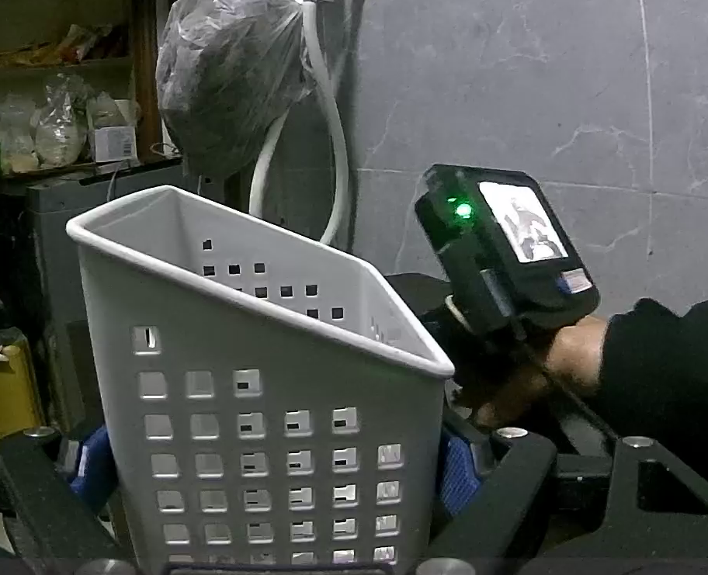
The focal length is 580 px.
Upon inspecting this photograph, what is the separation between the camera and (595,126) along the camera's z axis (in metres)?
0.534

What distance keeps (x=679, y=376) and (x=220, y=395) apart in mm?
210

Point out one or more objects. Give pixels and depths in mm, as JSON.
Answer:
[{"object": "white slotted basket", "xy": [255, 346], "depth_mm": 110}]

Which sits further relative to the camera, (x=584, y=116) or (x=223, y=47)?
(x=223, y=47)

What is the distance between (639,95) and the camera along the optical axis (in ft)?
1.578

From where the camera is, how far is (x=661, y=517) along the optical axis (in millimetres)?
73

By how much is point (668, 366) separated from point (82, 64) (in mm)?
2082

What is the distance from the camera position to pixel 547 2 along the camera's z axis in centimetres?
54.5

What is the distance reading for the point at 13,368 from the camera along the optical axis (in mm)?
1476

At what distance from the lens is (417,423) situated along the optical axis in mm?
114

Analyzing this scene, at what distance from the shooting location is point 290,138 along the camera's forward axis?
0.923 metres

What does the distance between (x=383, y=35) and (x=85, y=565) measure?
33.68 inches

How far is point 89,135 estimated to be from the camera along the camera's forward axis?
191.1 cm

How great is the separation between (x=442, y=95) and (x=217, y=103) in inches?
11.88

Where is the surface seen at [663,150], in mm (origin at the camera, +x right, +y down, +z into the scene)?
(290, -121, 473)

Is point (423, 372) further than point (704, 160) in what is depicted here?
No

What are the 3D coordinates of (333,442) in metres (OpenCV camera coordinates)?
(-0.004, 0.031, 0.115)

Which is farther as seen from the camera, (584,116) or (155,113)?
(155,113)
